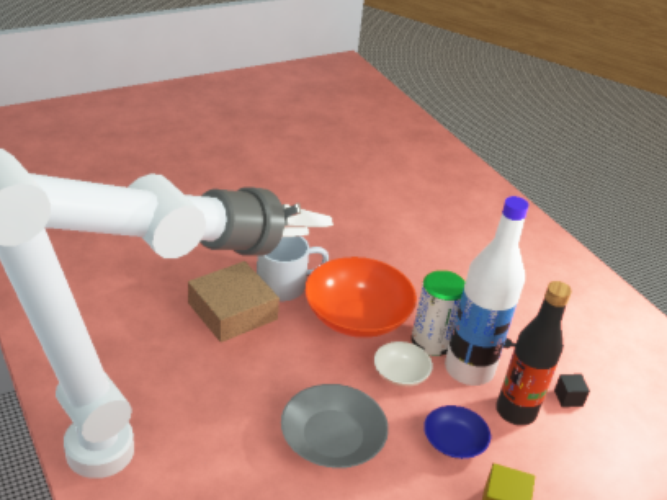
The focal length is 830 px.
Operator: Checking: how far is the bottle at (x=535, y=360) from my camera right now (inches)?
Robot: 42.9 inches
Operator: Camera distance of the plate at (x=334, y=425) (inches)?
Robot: 44.6 inches
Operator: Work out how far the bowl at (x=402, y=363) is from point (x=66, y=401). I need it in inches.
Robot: 19.4 inches
